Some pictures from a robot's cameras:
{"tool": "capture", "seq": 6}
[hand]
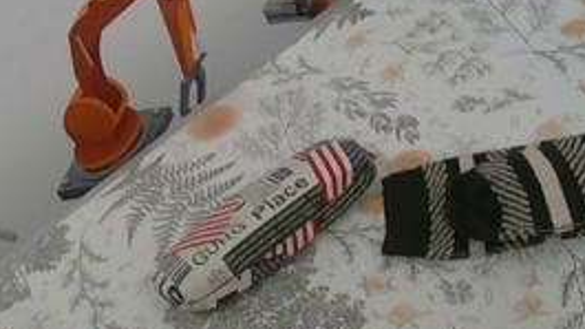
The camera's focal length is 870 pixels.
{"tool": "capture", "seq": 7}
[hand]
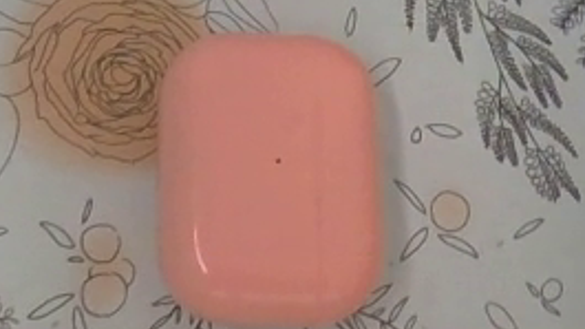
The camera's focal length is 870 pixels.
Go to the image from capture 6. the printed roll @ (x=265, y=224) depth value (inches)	21.2
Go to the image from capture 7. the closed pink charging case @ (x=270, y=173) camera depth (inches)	6.6
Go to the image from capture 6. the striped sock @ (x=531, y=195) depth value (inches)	19.9
